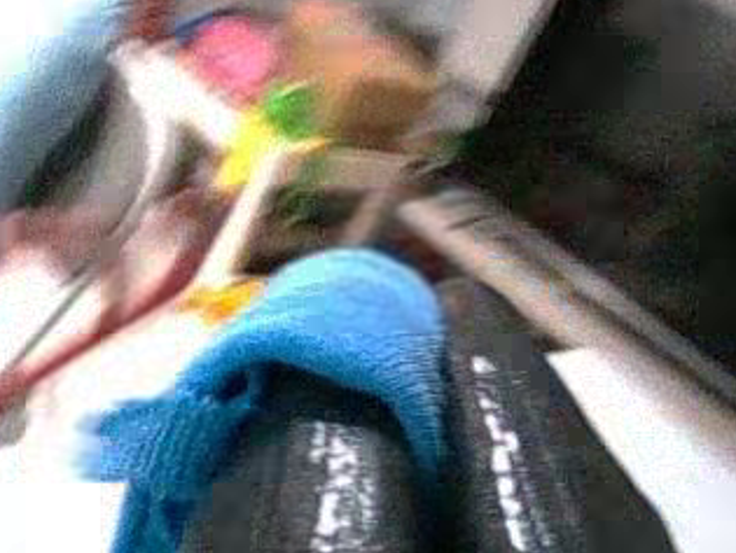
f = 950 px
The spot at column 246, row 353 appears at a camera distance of 7 centimetres.
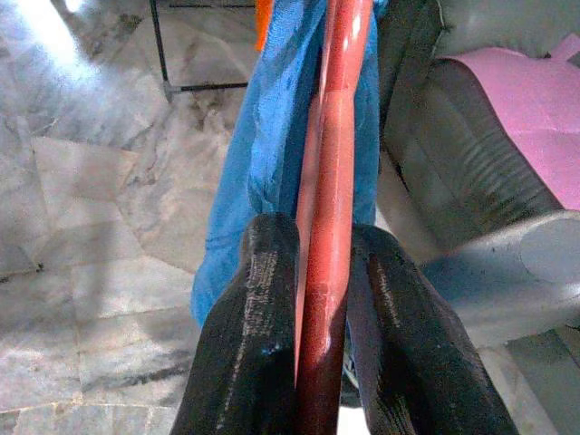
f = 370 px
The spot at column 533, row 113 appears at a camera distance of 80 centimetres.
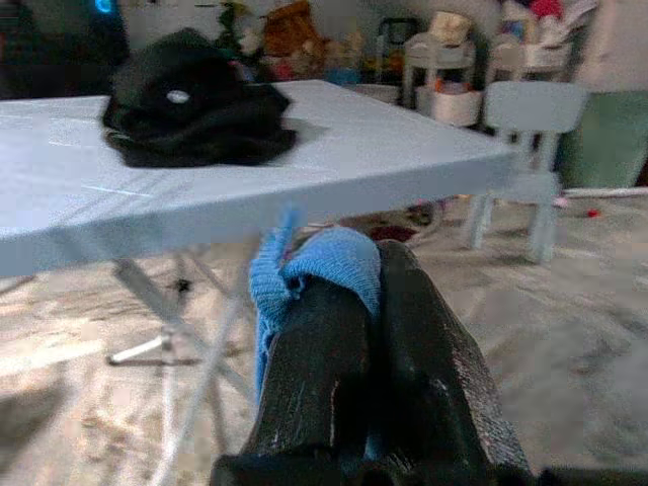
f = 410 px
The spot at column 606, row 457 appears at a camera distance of 88 centimetres.
